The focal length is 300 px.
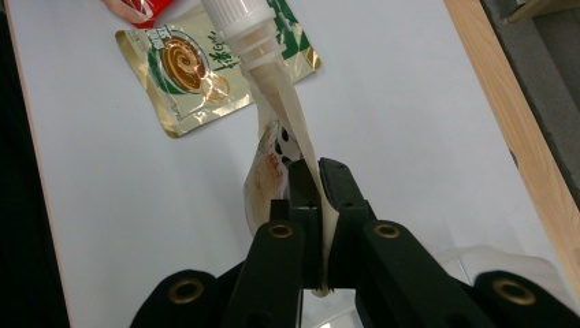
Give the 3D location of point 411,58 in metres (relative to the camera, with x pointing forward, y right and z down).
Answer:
(0.370, 0.152, -0.132)

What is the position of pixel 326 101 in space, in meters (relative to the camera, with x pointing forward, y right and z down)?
(0.333, 0.041, -0.069)

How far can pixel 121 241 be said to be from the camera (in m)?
0.262

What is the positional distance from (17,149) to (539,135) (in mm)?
644

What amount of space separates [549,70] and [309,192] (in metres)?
1.667

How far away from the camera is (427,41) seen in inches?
15.00

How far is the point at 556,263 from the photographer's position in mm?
347

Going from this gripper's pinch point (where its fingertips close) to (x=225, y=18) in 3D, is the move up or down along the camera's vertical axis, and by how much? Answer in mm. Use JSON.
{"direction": "up", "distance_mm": 50}

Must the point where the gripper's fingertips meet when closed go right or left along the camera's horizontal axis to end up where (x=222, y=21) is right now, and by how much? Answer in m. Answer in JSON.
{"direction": "left", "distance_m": 0.029}

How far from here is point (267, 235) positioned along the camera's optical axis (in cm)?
7.0

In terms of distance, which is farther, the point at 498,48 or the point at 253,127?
the point at 498,48

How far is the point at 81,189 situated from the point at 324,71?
27.2cm

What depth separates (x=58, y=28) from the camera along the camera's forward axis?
0.958 ft

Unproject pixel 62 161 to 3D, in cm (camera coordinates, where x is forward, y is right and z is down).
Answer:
(26.7, -20.5, -0.1)

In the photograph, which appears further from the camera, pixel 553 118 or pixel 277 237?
pixel 553 118

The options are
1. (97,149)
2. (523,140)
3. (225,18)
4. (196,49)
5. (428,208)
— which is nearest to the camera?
(225,18)

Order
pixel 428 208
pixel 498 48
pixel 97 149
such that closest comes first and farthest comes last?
pixel 97 149 < pixel 428 208 < pixel 498 48

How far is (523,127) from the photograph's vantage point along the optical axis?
1.332ft

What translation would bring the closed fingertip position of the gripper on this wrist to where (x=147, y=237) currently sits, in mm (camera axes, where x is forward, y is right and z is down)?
(155, -137, 60)

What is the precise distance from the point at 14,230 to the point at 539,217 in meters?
0.608

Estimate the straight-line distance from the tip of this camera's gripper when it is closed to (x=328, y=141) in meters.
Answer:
0.216

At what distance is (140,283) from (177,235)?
4.9cm

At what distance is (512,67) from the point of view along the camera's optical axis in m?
1.234

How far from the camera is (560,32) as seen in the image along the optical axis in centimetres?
132.7

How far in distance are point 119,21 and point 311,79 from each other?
21.0 cm

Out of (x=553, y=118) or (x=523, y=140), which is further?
(x=553, y=118)

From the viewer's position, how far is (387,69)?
36.0 cm
